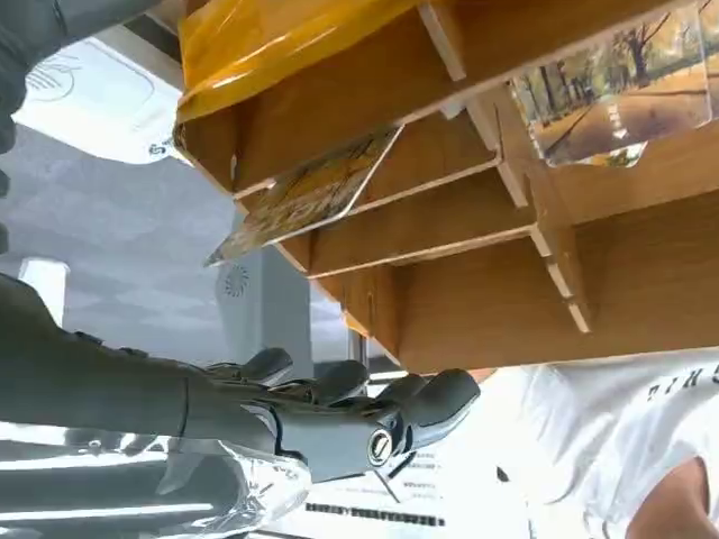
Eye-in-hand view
Q1. Report the depth value at the yellowish card at column 312, row 193. [millimetres] No need to be exact. Answer in JSON.
A1. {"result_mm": 134}

Q2. Work out how far the point at column 331, row 189 is from the camera's viewpoint. [millimetres] No need to be exact. Answer in JSON.
A2. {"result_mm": 126}

Q3. If you stretched a string from the yellowish card at column 312, row 193 straight to the point at column 331, row 189, how long would it be, in millimetres? No need to be exact. Answer in JSON.
A3. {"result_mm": 9}

Q4. At what distance from the camera does the point at column 542, row 409 appear, in millimetres? No need to be exact. Answer in JSON.
A4. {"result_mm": 707}

